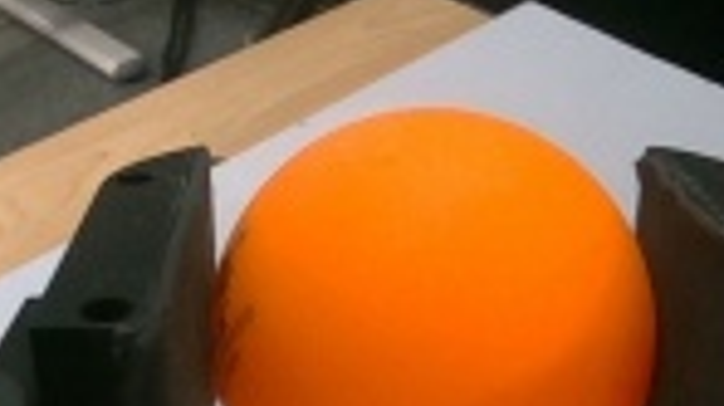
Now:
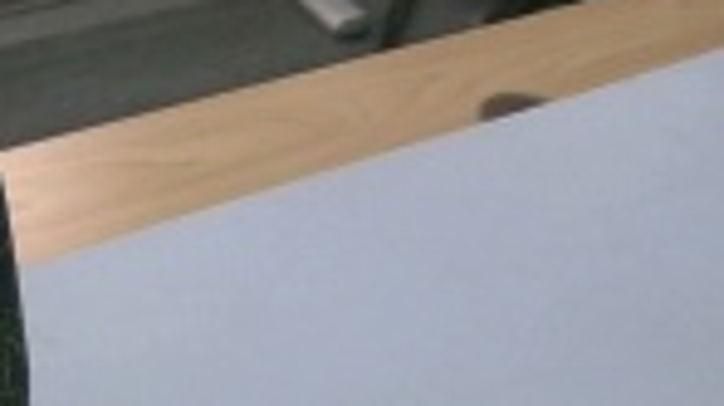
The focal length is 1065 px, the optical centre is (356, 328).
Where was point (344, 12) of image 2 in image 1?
[119, 55]
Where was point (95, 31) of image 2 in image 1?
out of view
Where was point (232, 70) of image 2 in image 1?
[11, 136]
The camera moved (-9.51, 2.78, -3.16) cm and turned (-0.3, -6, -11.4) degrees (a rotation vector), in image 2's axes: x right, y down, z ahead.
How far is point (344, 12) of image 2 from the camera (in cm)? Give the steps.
In image 1: (119, 55)
Lens distortion: small
Without the rotation = (119, 55) rotated by (0.3, 6, 11.4) degrees = (291, 23)
Parallax in x = 291 − 344 = -53 px
Pixels from centre = 291 − 356 = -65 px
Depth = (focal length × move right − pixels from centre × move ahead) / parallax = (1065 × (-9.51) − (-65) × (-3.16)) / (-53) = (-10128.15 − 205.4) / (-53) = -10333.55 / (-53) = 195.0 cm
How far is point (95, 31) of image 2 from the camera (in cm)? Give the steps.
In image 1: out of view, so can't triangulate
Depth by eye ≈ 185.3 cm
